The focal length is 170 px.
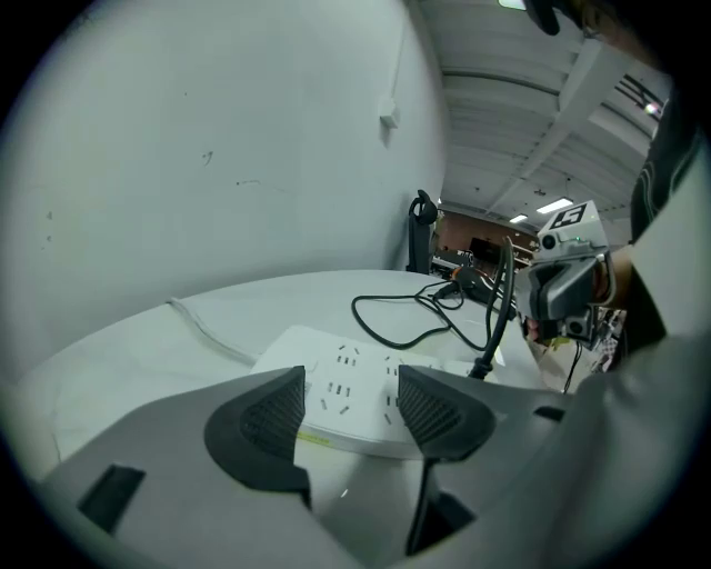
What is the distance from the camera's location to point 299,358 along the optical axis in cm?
11.4

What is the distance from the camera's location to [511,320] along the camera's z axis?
35.1cm

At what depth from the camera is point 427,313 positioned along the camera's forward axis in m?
0.313

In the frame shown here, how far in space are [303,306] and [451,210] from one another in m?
4.428

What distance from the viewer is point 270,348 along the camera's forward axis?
11.7cm

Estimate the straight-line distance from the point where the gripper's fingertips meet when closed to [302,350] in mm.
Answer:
51

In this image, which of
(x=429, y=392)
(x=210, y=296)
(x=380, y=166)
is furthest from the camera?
(x=380, y=166)

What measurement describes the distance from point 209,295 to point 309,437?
25.9cm

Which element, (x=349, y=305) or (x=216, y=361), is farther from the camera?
(x=349, y=305)

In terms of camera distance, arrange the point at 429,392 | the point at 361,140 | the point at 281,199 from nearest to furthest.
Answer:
the point at 429,392 < the point at 281,199 < the point at 361,140

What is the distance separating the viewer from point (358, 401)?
0.341 feet

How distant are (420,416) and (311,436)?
0.063 metres

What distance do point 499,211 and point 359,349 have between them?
4.945 metres

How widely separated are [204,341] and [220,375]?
5.3 cm

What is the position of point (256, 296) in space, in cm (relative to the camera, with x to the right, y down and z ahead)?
(-16.5, 2.0, 24.9)

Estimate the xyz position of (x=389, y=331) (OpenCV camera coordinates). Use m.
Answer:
(0.047, 0.069, 0.235)

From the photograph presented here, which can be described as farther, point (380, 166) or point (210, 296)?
point (380, 166)

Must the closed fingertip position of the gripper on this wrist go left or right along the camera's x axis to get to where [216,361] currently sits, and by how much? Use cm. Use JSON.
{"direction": "left", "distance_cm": 14.4}

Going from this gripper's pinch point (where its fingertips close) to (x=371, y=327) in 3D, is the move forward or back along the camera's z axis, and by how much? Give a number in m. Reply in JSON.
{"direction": "forward", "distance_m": 0.127}

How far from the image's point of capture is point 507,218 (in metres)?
3.159

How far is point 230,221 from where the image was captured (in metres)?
0.239

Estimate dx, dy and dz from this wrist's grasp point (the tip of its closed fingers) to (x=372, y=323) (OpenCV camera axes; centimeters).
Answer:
(1.5, 0.7, 13.7)

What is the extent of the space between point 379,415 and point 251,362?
0.126m

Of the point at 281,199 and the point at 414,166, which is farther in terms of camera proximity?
the point at 414,166

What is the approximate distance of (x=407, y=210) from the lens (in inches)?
39.87

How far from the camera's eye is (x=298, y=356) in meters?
0.116

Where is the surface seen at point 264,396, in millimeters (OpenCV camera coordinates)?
(-38, 46, 56)
